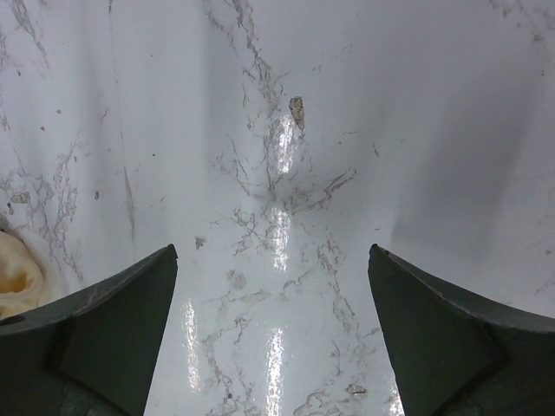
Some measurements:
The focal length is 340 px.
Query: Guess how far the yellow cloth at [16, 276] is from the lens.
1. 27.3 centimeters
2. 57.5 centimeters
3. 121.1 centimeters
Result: 1
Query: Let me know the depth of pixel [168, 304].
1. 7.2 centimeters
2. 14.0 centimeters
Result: 2
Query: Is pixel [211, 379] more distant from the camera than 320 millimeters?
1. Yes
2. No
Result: 2
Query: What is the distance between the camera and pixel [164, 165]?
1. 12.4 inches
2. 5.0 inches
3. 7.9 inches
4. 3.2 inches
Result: 3
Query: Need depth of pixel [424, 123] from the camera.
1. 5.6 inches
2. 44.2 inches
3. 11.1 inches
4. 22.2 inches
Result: 1
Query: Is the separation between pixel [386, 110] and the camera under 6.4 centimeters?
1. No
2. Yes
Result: 1
